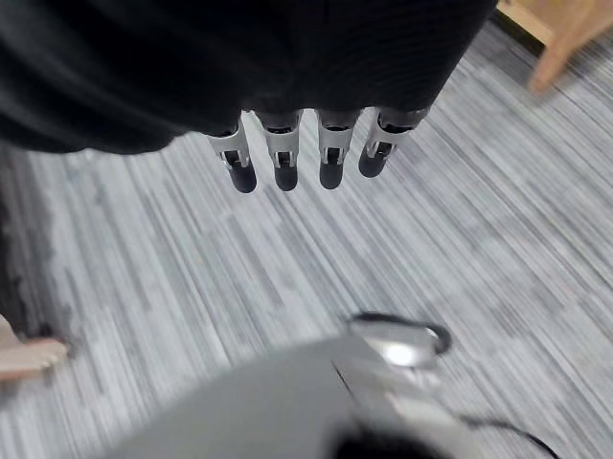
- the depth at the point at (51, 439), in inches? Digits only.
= 28.1
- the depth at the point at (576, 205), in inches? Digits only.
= 23.1
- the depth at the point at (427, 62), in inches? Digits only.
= 2.4
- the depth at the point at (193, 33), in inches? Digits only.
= 1.8
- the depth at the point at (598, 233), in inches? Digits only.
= 21.7
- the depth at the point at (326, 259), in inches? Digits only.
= 26.4
